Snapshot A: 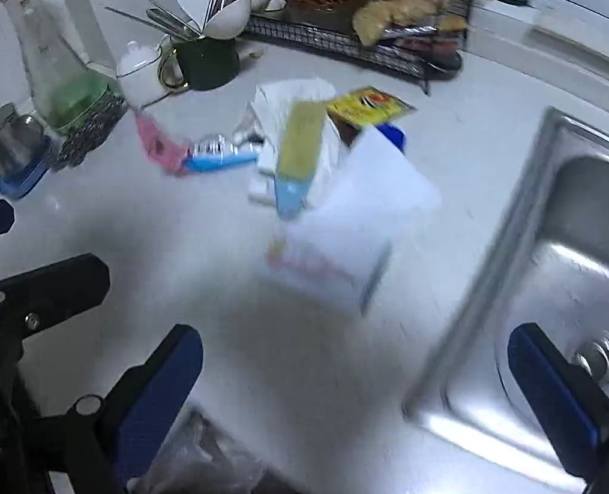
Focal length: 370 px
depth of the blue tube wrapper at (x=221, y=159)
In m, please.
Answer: approximately 0.357 m
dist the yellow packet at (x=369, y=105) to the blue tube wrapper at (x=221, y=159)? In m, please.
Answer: approximately 0.166 m
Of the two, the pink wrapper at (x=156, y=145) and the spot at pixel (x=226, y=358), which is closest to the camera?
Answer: the spot at pixel (x=226, y=358)
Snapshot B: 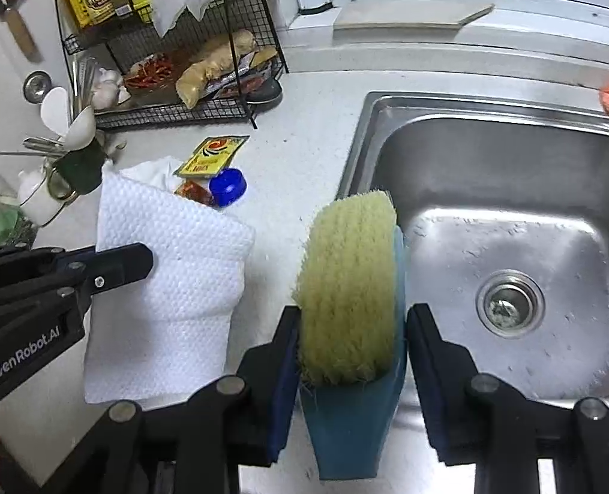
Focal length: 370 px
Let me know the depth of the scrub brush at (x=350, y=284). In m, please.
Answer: approximately 0.105 m
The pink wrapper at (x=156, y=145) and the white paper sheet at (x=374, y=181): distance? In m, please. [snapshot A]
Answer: approximately 0.213 m
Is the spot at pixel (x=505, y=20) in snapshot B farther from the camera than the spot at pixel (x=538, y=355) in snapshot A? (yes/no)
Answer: yes
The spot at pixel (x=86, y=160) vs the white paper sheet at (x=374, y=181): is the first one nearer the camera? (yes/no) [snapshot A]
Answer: no
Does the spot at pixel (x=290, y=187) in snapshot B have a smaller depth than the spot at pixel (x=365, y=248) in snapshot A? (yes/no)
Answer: no
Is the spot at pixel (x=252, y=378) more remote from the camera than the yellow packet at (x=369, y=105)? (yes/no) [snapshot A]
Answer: no
